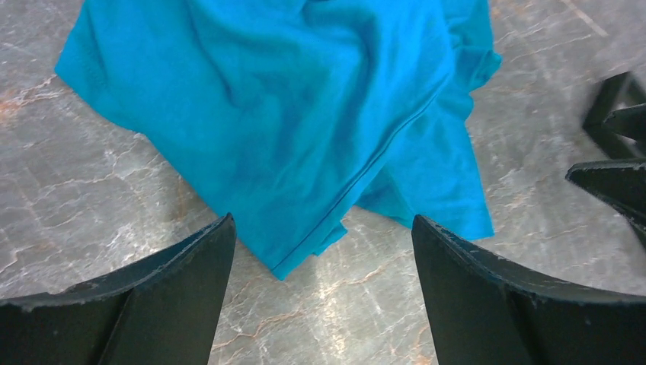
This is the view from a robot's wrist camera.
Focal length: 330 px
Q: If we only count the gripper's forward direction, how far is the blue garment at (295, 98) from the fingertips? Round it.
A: ~3 inches
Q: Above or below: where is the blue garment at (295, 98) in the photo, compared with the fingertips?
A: Above
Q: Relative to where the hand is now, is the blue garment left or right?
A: Left
